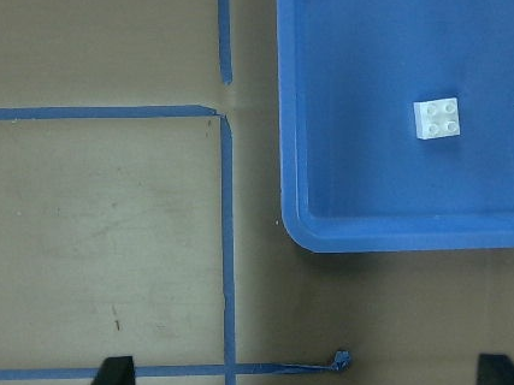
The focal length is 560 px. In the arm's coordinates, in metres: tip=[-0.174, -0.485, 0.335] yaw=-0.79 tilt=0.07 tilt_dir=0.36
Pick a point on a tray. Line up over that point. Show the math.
Tray: at (397, 19)
Going straight down, the gripper lands at: (271, 207)
Offset right in the image ≈ 0.115 m
Offset up in the image ≈ 0.164 m
Image right, in the arm's axes = (cos(yaw), sin(yaw)) = (cos(-0.79), sin(-0.79)) = (0.704, -0.710)
Image up, in the arm's axes = (-sin(yaw), cos(yaw)) = (0.710, 0.704)
Move = offset right × image right + offset up × image up = 0.115 × (0.704, -0.710) + 0.164 × (0.710, 0.704) = (0.197, 0.034) m
New position = tip + move = (-0.174, -0.485) + (0.197, 0.034) = (0.023, -0.451) m
Length of the move = √(0.197² + 0.034²) = 0.200 m
Lined up before the move (within 0.02 m)? 0.200 ≥ 0.02, so no
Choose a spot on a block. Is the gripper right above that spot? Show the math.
Block: at (437, 119)
Going straight down, the gripper lands at: (271, 207)
Offset right in the image ≈ 0.143 m
Offset up in the image ≈ 0.075 m
Image right, in the arm's axes = (cos(yaw), sin(yaw)) = (cos(-0.79), sin(-0.79)) = (0.704, -0.710)
Image up, in the arm's axes = (-sin(yaw), cos(yaw)) = (0.710, 0.704)
Move = offset right × image right + offset up × image up = 0.143 × (0.704, -0.710) + 0.075 × (0.710, 0.704) = (0.154, -0.049) m
New position = tip + move = (-0.174, -0.485) + (0.154, -0.049) = (-0.020, -0.534) m
Length of the move = √(0.154² + (-0.049)²) = 0.162 m
Lined up (within 0.02 m)? 0.162 ≥ 0.02, so no
